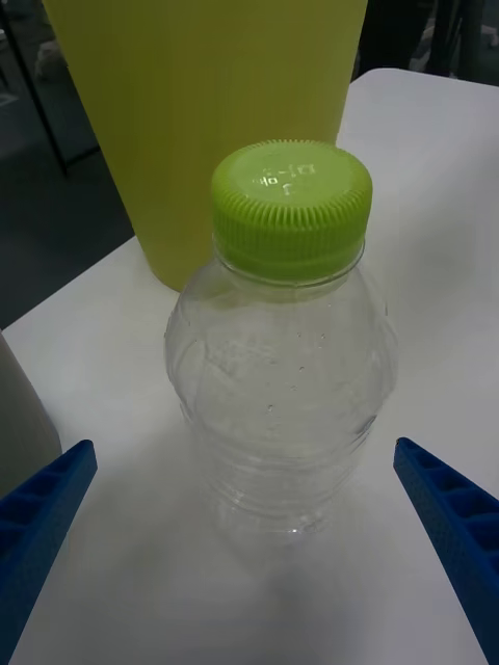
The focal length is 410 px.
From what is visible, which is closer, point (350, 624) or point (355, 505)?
point (350, 624)

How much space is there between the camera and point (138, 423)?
27.0cm

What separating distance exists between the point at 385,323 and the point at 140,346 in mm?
189

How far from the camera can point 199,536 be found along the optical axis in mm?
223

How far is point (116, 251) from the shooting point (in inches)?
15.16

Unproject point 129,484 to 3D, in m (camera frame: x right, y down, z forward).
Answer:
(-0.071, 0.090, 0.243)

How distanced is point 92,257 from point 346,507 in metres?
1.456

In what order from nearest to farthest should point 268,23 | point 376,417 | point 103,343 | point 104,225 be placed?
point 268,23, point 376,417, point 103,343, point 104,225

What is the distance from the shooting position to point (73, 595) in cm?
20.7

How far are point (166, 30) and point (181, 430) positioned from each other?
218mm

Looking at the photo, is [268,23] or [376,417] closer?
[268,23]

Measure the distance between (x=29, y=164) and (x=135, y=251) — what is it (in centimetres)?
193.0

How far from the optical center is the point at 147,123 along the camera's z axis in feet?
0.760

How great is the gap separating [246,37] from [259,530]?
25.3 centimetres

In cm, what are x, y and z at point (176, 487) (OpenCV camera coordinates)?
(-4.3, 9.1, 24.1)

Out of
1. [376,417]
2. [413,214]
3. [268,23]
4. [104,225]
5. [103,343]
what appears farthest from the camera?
[104,225]

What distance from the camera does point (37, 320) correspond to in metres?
0.331

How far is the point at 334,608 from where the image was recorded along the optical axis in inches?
7.88

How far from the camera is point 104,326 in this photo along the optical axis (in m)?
0.326

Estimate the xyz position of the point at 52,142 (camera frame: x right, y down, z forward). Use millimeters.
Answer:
(-864, -848, 1788)

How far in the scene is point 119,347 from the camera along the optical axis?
0.312 metres

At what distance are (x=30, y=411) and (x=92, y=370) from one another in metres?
0.089

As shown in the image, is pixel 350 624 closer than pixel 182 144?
Yes
